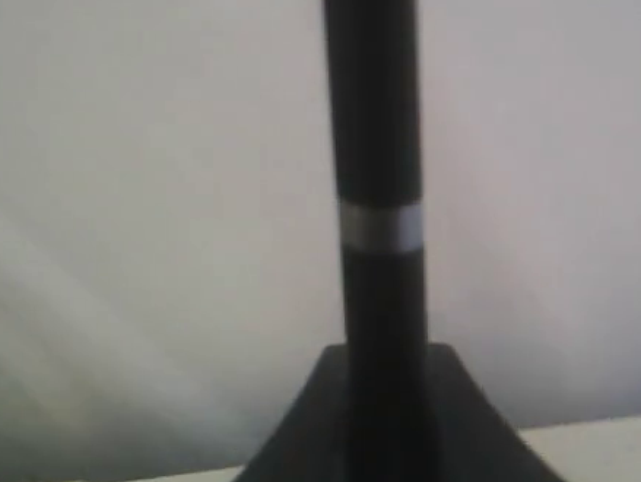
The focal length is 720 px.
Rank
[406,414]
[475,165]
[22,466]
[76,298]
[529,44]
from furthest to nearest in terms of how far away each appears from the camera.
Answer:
[22,466] → [76,298] → [475,165] → [529,44] → [406,414]

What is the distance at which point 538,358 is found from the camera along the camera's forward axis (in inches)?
27.78

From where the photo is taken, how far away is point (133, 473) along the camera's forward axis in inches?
53.37

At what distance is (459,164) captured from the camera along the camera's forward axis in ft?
1.880

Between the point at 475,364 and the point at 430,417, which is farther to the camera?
the point at 475,364

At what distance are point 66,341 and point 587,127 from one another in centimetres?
83.9

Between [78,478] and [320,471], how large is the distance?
1.528 metres

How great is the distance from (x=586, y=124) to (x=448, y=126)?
0.103m

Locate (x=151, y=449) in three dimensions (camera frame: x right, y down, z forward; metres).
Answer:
(-0.280, 0.345, 1.249)

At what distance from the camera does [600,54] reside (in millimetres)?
461

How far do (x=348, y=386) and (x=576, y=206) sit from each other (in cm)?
49.6

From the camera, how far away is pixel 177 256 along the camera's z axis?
828 mm

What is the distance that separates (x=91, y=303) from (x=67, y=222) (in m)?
0.158

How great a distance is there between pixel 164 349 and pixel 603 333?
587mm

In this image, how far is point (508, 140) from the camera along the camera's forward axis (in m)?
0.538

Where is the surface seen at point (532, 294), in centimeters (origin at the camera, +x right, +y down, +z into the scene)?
(19.2, 4.9, 64.5)

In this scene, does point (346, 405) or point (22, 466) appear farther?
point (22, 466)

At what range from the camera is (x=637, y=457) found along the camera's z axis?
537 millimetres

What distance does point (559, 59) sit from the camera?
0.474 metres

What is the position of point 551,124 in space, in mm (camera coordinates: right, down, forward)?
(169, -85, 513)

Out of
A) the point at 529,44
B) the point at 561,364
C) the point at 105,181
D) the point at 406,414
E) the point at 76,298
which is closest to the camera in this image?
the point at 406,414

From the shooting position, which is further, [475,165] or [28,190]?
[28,190]

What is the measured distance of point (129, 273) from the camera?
89.3 centimetres
